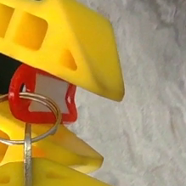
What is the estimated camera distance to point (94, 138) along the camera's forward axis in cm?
46.0

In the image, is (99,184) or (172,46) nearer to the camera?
(99,184)

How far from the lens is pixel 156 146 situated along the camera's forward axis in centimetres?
42.8

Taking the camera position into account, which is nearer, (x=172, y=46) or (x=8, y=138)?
(x=8, y=138)

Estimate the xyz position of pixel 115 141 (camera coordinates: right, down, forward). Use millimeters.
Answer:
(27, 60, 448)

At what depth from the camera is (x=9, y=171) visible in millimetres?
84

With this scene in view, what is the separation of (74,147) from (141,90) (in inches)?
13.68

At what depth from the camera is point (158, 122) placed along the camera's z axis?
0.43 metres

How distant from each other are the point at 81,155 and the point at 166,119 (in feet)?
1.10

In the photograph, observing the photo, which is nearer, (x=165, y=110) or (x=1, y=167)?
(x=1, y=167)

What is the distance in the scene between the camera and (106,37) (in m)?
0.11

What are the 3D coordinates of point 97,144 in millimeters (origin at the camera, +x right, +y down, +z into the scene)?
(5, 67, 456)

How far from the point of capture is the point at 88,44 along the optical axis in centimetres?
9.9

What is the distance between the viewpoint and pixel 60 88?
119mm

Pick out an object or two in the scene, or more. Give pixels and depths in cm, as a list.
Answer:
- thin metal key (26, 154): 8.8 cm

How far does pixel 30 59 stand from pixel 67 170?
34mm

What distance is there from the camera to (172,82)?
436 millimetres

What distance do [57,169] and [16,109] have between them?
1.00 inches
